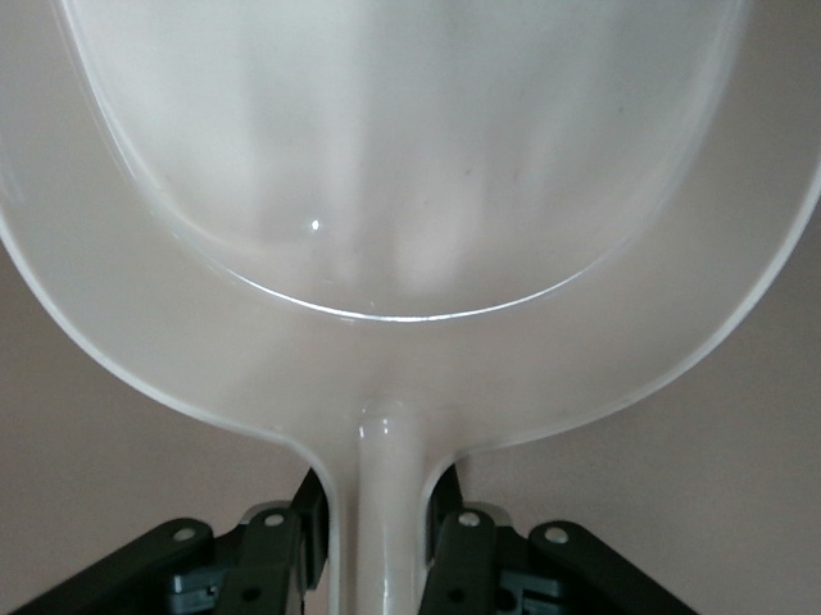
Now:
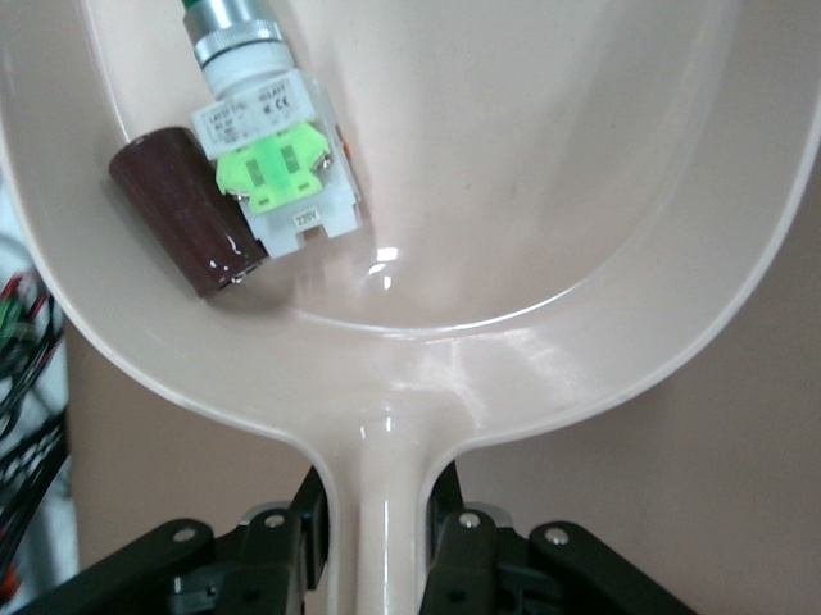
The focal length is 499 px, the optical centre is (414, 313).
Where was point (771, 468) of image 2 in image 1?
[659, 531]
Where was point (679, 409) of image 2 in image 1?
[534, 449]
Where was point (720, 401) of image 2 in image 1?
[600, 440]
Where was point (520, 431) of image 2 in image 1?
moved
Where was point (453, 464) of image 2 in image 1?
on the gripper
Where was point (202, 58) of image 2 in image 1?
out of view
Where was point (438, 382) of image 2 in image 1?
moved
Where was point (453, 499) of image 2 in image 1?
on the gripper
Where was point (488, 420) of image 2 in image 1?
moved
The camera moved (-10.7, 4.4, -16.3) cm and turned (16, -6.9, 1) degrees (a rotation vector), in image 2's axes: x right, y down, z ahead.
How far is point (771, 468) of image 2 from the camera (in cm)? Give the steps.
In image 1: (659, 531)
Lens distortion: small
With the camera's turn undone = (659, 531) rotated by (-16, 6.9, -1) degrees = (805, 748)
Shift in y = 748 − 468 = 280 px
Pixels from centre = 748 − 313 = 435 px
Depth = (focal length × move down − pixels from centre × move ahead) ÷ shift = (499 × 4.4 − 435 × (-16.3)) ÷ 280 = (2195.6 − (-7090.5)) ÷ 280 = 9286.1 ÷ 280 = 33.2 cm
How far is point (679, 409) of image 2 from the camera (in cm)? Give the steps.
In image 1: (534, 449)
Lens distortion: small
With the camera's turn undone = (534, 449) rotated by (-16, 6.9, -1) degrees = (625, 622)
Shift in y = 622 − 409 = 213 px
Pixels from centre = 622 − 313 = 309 px
Depth = (focal length × move down − pixels from centre × move ahead) ÷ shift = (499 × 4.4 − 309 × (-16.3)) ÷ 213 = (2195.6 − (-5036.7)) ÷ 213 = 7232.3 ÷ 213 = 34.0 cm
